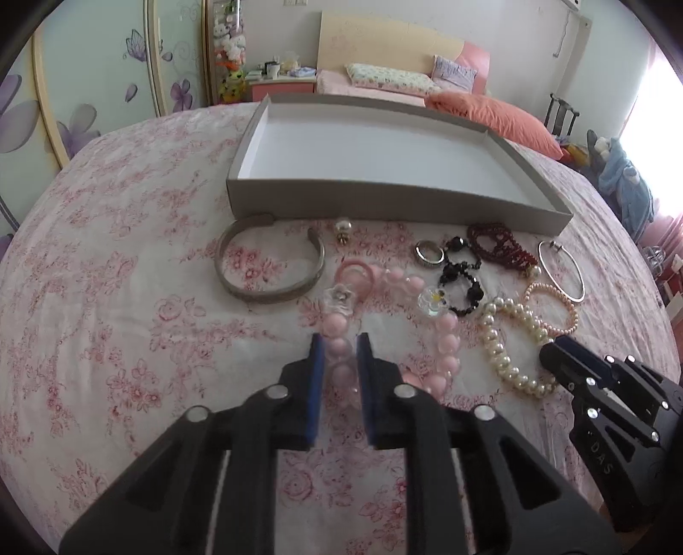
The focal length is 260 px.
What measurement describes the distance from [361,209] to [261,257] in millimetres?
73

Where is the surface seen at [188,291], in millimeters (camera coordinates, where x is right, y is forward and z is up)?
(-89, 135, -8)

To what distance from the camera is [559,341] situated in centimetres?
13.1

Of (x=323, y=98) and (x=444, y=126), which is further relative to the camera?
(x=444, y=126)

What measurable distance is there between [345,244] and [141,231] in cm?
15.7

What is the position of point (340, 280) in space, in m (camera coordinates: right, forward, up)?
(0.000, 0.151, -0.001)

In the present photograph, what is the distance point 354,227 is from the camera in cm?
17.9

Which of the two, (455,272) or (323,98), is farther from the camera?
(323,98)

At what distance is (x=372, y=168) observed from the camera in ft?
0.739

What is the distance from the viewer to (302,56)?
57.17 inches

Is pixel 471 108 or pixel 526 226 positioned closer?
pixel 526 226

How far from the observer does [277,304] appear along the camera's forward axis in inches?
5.47

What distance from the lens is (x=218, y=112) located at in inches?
11.69

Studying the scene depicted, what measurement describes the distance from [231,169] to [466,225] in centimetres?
18.3

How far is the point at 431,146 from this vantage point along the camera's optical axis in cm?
27.6

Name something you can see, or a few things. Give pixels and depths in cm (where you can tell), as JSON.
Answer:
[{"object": "silver cuff", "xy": [265, 295], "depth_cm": 13.4}, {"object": "empty grey tray", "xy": [384, 201], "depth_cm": 16.8}, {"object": "white pearl bracelet", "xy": [495, 342]}, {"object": "pink bead bracelet", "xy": [448, 337]}]

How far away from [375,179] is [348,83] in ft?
5.517

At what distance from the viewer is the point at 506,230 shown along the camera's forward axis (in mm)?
190
